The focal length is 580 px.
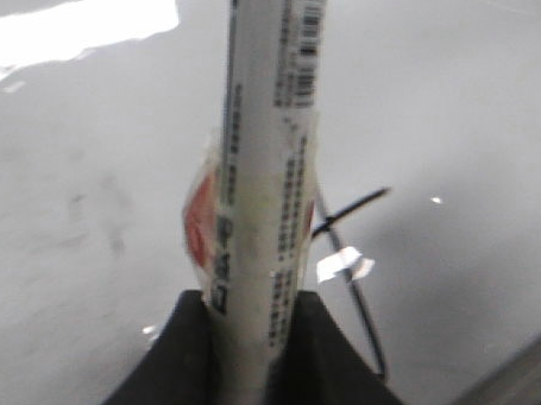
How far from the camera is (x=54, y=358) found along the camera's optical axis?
16.0 centimetres

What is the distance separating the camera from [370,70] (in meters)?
0.243

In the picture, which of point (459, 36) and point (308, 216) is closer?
point (308, 216)

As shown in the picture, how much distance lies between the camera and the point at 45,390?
157 millimetres

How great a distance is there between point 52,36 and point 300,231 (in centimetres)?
11.8

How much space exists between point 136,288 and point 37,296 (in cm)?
2.7

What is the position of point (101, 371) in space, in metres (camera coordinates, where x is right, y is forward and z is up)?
(-0.047, 0.165, -0.047)

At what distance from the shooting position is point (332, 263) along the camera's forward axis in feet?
0.692

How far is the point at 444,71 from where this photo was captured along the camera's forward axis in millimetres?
265

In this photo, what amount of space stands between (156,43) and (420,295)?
0.134 meters

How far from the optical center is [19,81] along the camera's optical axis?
0.562ft

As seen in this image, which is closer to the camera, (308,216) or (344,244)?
(308,216)

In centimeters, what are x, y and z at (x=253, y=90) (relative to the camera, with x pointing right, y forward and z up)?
(-0.3, 9.3, 1.8)

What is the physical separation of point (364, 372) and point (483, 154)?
20.0 centimetres

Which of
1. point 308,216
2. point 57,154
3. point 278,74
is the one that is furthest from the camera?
point 57,154

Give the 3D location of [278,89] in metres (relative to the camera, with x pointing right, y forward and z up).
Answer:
(0.001, 0.093, 0.018)

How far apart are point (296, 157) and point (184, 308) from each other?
33mm

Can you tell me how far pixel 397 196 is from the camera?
234 mm

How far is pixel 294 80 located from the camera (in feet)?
0.303

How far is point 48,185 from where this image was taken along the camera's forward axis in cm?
16.8

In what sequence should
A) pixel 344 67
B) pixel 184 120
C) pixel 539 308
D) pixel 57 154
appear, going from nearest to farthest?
pixel 57 154 → pixel 184 120 → pixel 344 67 → pixel 539 308

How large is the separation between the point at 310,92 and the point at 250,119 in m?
0.011

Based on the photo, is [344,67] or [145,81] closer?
[145,81]
